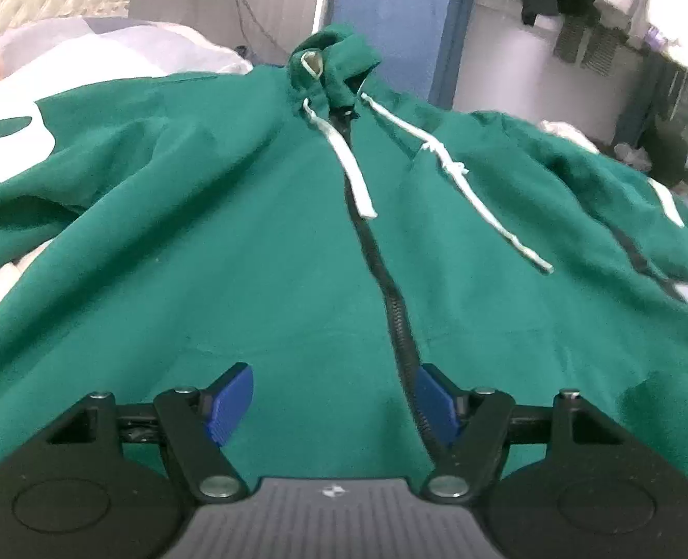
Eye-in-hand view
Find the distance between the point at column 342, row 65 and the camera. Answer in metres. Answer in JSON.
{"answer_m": 0.500}
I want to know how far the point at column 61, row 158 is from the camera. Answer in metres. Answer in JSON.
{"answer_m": 0.241}
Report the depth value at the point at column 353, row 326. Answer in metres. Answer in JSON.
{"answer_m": 0.219}
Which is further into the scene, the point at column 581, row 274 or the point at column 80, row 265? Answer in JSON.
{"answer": "point at column 581, row 274"}
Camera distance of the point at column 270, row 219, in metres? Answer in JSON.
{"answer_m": 0.272}
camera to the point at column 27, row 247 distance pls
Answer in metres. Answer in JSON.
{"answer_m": 0.233}
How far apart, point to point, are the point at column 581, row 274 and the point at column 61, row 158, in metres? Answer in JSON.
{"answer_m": 0.461}
